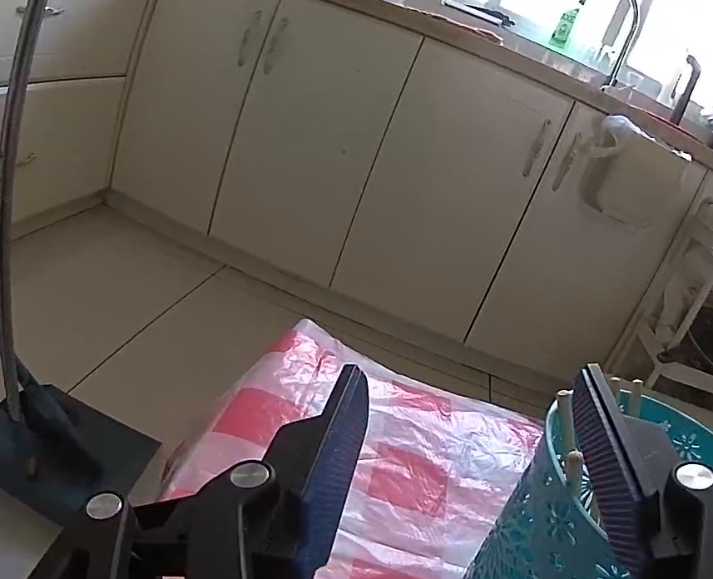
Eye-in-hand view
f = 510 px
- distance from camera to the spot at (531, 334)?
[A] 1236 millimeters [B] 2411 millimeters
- [A] 1236 millimeters
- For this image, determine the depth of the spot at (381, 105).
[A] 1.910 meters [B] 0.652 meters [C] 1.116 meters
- [C] 1.116 meters
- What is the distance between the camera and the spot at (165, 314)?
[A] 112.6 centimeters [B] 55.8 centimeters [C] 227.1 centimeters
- [A] 112.6 centimeters
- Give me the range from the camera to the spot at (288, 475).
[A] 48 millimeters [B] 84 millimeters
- [B] 84 millimeters
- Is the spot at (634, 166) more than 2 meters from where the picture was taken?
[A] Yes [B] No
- [B] No
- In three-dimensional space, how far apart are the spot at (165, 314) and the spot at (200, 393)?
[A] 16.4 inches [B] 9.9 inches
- [B] 9.9 inches
